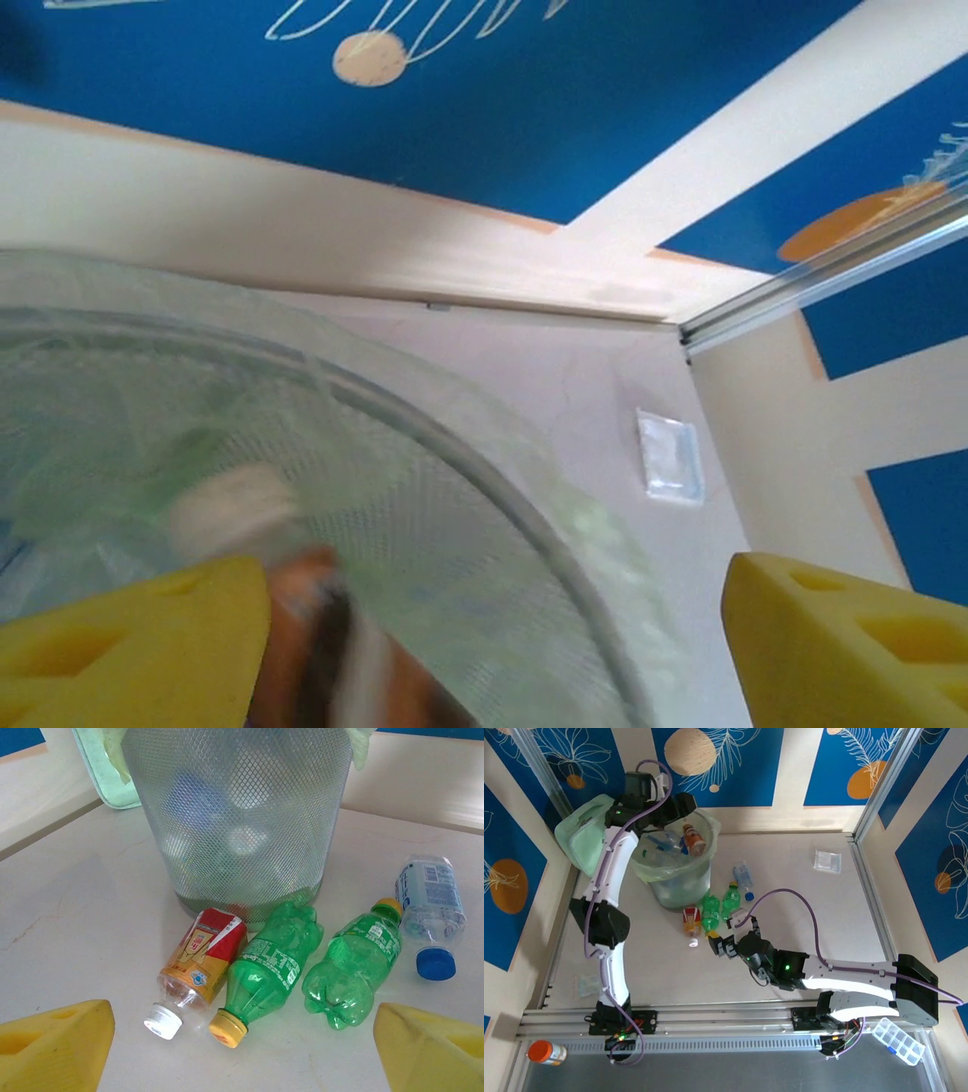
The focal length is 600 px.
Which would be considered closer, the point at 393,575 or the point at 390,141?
the point at 393,575

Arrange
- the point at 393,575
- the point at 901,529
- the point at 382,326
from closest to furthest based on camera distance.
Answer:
the point at 393,575 < the point at 382,326 < the point at 901,529

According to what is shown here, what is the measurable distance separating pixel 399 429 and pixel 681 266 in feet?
1.814

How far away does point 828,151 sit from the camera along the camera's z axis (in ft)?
1.546

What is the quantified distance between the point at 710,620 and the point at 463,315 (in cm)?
41.0

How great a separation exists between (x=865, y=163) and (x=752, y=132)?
0.516ft

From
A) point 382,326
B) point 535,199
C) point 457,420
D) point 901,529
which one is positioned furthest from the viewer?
point 901,529

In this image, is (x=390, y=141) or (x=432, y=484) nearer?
(x=432, y=484)

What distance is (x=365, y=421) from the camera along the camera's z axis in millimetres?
146

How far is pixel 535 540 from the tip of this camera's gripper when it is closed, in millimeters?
66

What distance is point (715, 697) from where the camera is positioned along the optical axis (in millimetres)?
586

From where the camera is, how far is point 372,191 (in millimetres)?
392

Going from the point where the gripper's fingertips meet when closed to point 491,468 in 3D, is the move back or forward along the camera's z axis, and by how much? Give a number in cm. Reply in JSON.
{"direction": "forward", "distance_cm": 6.0}

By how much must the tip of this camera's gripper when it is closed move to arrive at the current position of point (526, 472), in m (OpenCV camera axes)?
(0.009, -0.006, 0.063)

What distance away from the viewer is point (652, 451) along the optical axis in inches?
25.97

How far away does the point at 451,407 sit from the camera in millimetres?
151

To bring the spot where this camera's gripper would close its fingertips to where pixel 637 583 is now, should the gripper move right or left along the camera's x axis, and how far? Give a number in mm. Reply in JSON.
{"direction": "right", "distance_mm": 41}

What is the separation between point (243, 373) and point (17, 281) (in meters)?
0.044

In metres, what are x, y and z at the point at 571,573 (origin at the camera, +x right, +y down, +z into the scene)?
(0.023, 0.056, 0.157)

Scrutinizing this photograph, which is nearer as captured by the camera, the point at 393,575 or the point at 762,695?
the point at 762,695

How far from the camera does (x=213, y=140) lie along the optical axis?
1.032 feet

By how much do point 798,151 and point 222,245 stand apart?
0.436 meters

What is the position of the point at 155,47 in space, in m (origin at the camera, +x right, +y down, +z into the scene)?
(-0.144, -0.137, 0.257)

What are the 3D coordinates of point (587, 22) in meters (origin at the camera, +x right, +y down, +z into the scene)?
(0.052, -0.171, 0.297)

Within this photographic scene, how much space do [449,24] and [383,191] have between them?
0.134 metres

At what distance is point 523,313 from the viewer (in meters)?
0.625

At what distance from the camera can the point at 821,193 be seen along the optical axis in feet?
1.782
